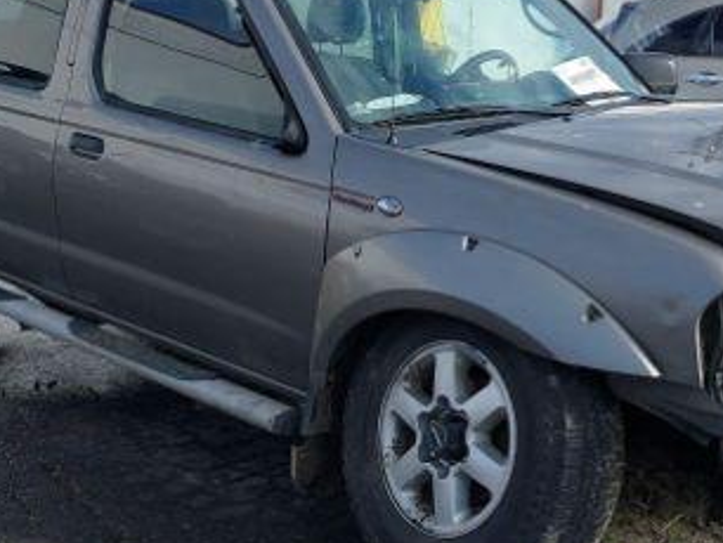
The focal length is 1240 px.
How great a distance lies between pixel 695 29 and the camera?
919 centimetres

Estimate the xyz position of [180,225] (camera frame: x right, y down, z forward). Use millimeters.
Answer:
(-573, -146, 3926)

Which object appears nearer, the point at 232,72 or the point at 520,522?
the point at 520,522

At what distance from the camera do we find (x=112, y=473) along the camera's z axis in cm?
439

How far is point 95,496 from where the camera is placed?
419 centimetres

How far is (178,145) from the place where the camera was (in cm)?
393

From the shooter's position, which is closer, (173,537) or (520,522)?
(520,522)

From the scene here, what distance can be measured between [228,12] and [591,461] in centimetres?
181

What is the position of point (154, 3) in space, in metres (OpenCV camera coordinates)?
(-0.69, -0.90, 4.15)

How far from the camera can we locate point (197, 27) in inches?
156

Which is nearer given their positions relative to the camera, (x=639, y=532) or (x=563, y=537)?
(x=563, y=537)

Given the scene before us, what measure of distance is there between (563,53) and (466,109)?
74 centimetres

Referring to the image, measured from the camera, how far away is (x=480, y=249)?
123 inches

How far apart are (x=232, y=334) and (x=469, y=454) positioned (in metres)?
0.97

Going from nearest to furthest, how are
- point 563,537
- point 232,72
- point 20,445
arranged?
point 563,537, point 232,72, point 20,445

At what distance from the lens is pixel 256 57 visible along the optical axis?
3.76 metres

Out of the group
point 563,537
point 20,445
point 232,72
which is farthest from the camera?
point 20,445

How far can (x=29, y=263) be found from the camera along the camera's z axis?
4677 mm

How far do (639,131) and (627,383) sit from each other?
96 cm

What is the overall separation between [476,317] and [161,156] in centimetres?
136

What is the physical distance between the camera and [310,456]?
3.64 meters

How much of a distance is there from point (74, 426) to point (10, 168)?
1.04 m

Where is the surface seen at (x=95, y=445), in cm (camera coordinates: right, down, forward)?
(-100, 65, 466)
